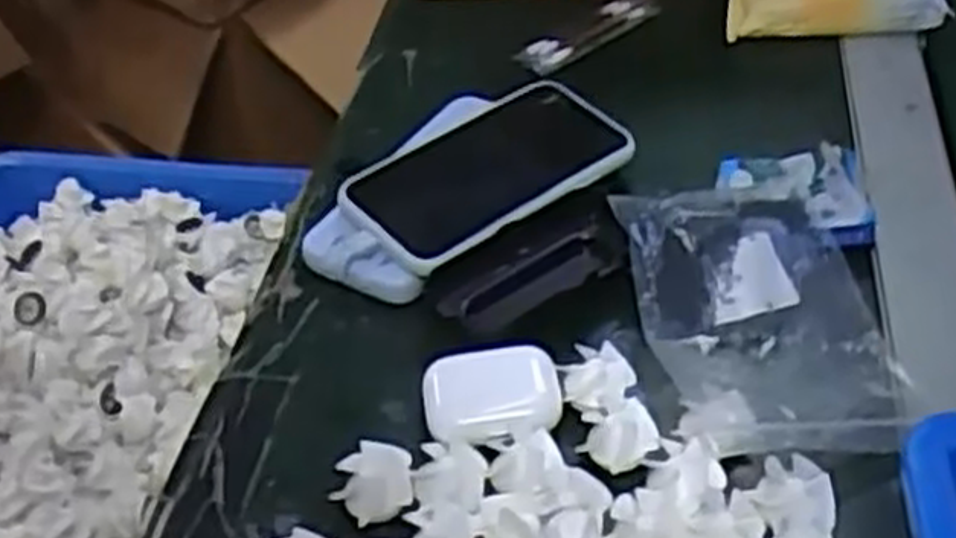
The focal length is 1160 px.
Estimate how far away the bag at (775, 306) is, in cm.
53.7
